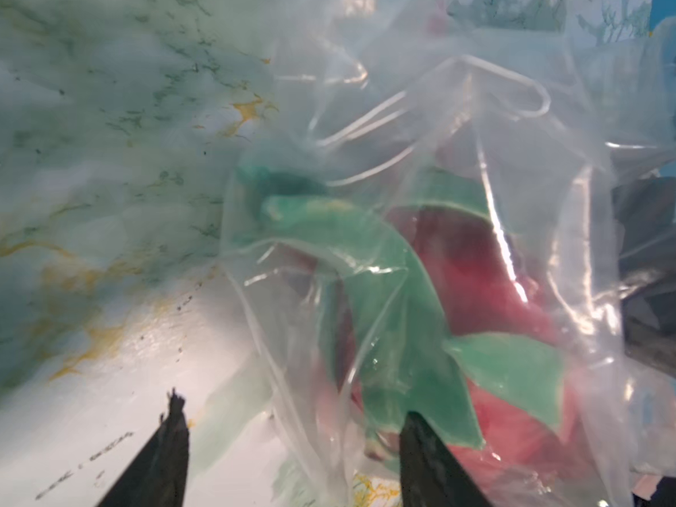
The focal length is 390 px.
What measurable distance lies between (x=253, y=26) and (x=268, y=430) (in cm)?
14.9

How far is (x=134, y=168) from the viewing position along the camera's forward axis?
0.107 meters

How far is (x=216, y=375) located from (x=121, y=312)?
45 millimetres

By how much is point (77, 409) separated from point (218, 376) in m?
0.047

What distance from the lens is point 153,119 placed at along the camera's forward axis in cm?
10.8

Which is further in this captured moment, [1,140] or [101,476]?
[101,476]

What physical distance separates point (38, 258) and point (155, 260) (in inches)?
1.26

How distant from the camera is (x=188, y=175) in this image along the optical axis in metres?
0.120

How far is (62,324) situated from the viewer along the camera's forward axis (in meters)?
0.102

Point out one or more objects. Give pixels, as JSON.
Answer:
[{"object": "fruit", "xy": [483, 273]}]

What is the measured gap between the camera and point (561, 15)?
297 mm

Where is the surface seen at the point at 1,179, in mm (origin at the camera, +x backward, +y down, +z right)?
(-85, -17, -85)

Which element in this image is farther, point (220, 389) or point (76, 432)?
point (220, 389)

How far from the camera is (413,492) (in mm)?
93

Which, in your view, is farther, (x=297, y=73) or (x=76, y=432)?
(x=297, y=73)

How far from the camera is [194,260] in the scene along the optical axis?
0.128m

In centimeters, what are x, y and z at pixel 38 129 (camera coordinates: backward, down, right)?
(-8.8, -3.0, -7.8)

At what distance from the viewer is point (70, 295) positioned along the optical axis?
0.336 ft
